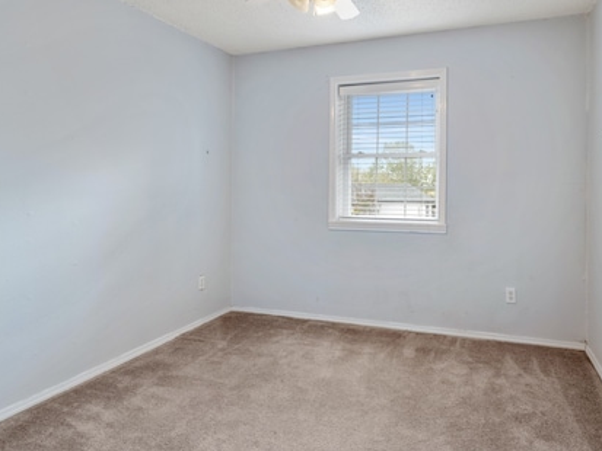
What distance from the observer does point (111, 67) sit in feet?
9.92

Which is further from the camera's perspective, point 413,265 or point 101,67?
point 413,265

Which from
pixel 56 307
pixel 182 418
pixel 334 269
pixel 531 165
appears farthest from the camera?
pixel 334 269

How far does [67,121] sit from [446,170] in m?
2.70

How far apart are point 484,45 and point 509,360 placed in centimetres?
241

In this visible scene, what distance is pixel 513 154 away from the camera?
3.28 meters

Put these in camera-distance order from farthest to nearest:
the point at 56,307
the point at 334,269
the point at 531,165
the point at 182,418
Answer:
the point at 334,269 → the point at 531,165 → the point at 56,307 → the point at 182,418

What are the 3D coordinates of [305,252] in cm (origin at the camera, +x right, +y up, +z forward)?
(6, -25, 407)

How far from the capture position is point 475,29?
11.0 feet

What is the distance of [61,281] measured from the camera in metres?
2.76

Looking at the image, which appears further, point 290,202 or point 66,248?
point 290,202

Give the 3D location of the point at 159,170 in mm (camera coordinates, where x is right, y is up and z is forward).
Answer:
(-1078, 421, 3487)

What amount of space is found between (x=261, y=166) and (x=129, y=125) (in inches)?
52.9

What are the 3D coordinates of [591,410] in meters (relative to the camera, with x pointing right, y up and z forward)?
(1.56, -1.00, 2.19)

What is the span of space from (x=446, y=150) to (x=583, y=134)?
1002 mm

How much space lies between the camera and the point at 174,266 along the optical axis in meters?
3.66

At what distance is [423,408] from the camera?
91.8 inches

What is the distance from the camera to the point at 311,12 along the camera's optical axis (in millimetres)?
3121

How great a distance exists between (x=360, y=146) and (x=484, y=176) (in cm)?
113

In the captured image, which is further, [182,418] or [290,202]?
[290,202]

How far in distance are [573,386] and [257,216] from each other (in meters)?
2.93

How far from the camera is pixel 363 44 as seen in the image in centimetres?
376

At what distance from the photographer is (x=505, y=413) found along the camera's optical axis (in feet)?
7.27
